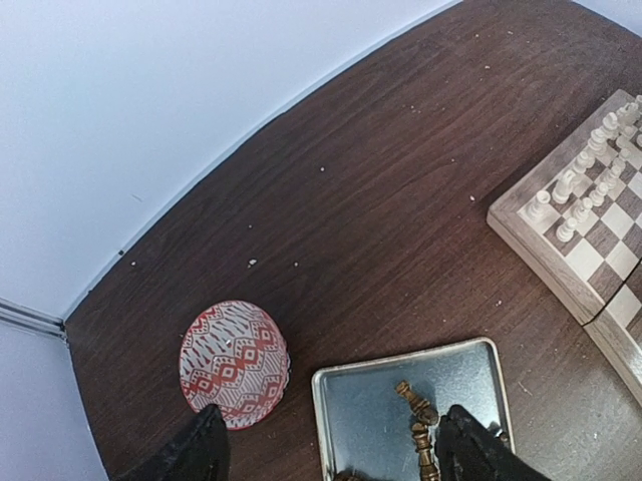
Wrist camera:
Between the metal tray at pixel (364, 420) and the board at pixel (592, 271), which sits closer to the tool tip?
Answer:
The metal tray.
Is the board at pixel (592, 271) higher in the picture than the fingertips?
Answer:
Yes.
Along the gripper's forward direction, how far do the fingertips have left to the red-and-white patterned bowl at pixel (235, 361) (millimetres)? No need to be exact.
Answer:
Roughly 187 millimeters.
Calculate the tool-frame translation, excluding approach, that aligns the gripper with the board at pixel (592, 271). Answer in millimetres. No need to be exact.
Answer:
232 millimeters to the right, 29 millimeters down.
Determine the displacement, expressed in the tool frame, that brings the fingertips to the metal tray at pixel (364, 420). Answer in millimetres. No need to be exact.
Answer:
29 millimeters to the right, 168 millimeters down, 128 millimeters forward.
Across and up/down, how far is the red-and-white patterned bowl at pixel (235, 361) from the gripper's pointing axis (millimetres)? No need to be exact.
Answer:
101 millimeters to the left, 153 millimeters down.
